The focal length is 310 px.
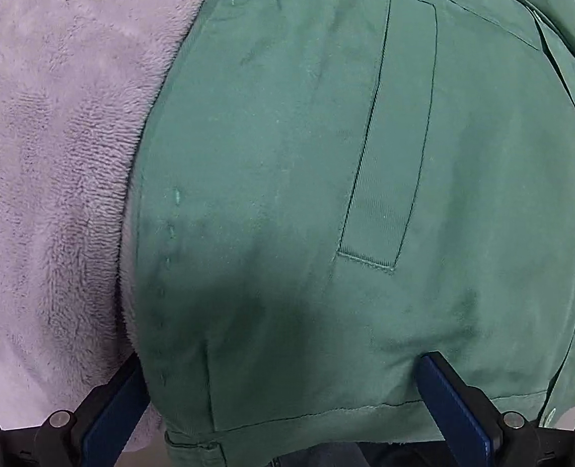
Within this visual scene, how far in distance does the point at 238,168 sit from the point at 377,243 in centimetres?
5.1

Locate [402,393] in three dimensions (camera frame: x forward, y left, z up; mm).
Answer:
(106, -47, -63)

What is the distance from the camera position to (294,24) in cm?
8.7

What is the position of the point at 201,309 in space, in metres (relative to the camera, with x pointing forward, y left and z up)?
(0.083, 0.024, -0.021)

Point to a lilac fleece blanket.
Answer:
(7, 172)

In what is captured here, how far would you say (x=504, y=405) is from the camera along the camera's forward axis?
0.122 metres

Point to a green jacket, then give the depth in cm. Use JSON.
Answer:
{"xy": [385, 172], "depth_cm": 10.0}

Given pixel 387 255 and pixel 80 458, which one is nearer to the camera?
pixel 80 458

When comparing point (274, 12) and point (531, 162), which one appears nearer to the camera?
point (274, 12)

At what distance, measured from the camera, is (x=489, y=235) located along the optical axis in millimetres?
114

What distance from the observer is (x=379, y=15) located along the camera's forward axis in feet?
0.324

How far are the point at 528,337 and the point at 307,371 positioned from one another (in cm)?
12.5

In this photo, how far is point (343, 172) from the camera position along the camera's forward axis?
0.096 m

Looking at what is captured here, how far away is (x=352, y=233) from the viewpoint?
9.7 centimetres

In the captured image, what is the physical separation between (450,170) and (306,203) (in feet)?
0.205

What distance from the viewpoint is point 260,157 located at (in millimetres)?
86

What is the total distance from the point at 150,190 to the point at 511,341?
0.551 ft

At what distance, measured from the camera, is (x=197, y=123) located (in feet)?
0.264
